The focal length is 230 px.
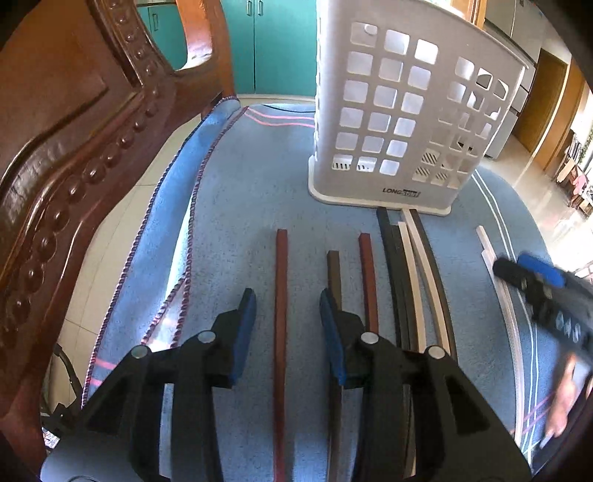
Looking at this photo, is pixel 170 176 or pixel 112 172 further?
pixel 170 176

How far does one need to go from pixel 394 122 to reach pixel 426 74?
0.113 ft

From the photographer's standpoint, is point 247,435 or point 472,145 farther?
point 472,145

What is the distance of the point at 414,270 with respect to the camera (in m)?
0.128

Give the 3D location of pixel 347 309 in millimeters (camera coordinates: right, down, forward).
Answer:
(32, 37, 116)

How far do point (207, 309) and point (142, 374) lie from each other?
0.183 feet

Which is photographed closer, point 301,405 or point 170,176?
point 301,405

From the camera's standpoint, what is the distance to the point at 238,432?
3.07 inches

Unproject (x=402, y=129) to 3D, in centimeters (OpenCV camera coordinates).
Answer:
(6.3, -6.1, 10.3)

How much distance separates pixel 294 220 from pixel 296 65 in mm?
1305

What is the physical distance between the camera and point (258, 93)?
1.171m

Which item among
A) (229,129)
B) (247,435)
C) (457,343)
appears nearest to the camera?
(247,435)

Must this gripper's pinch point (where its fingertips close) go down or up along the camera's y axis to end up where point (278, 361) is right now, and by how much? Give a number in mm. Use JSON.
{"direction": "down", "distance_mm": 24}

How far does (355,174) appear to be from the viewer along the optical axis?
136mm

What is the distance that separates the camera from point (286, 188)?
15.6 centimetres

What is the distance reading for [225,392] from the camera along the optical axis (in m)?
0.089

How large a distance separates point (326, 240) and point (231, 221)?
6.0 centimetres

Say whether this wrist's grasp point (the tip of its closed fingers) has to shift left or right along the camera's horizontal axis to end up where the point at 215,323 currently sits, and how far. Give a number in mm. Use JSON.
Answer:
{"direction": "left", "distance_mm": 30}

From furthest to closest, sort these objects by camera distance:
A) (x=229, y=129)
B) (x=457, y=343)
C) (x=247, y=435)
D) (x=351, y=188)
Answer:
(x=229, y=129) > (x=351, y=188) > (x=457, y=343) > (x=247, y=435)

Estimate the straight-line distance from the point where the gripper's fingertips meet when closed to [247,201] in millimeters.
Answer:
69

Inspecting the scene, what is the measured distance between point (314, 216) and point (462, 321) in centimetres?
12.2

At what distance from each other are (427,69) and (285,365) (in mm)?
161

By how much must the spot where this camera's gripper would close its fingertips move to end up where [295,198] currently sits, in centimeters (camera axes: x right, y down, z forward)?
(0.5, -6.3, 2.2)

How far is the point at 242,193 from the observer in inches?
5.95

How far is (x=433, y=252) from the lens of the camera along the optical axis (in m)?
0.134

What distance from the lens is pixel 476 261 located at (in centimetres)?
12.9

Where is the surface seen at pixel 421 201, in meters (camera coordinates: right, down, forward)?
(0.100, -0.029, 0.148)
